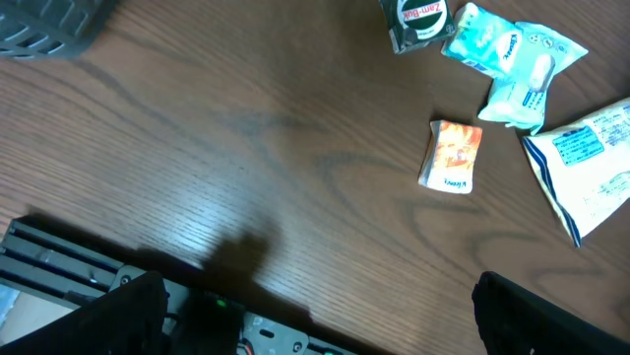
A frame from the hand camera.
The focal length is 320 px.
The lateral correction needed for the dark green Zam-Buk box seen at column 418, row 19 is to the right.
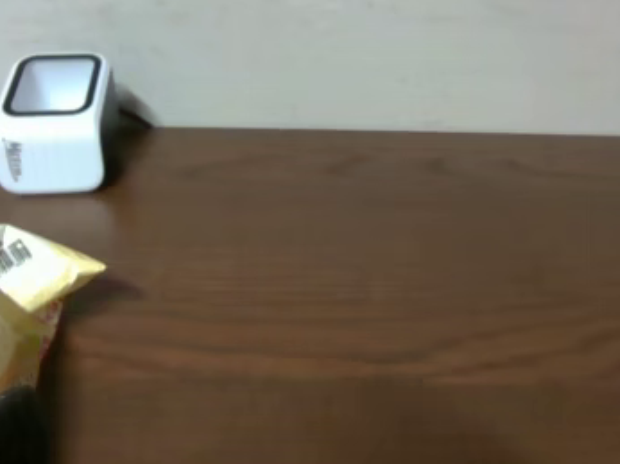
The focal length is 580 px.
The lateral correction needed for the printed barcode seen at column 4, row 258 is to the left.
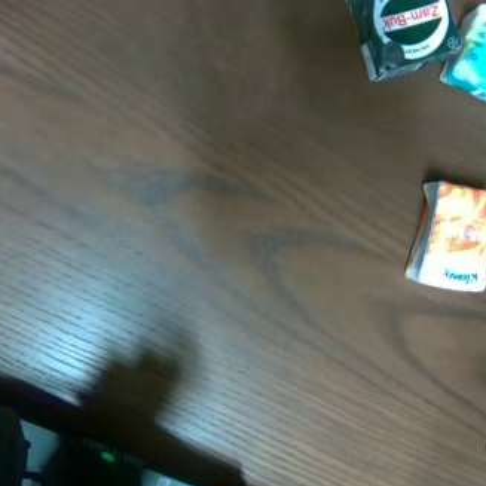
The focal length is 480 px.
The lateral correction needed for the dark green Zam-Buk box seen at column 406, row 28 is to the right.
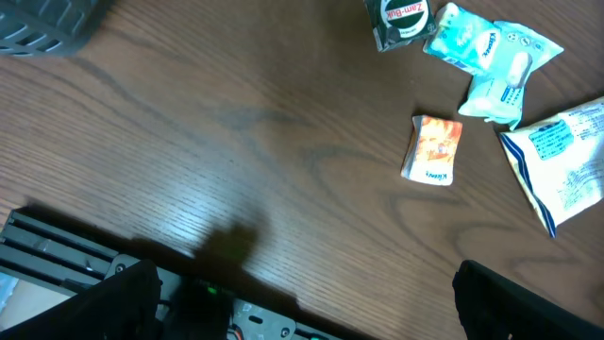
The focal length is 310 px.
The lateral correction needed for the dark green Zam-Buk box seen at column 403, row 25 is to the right.
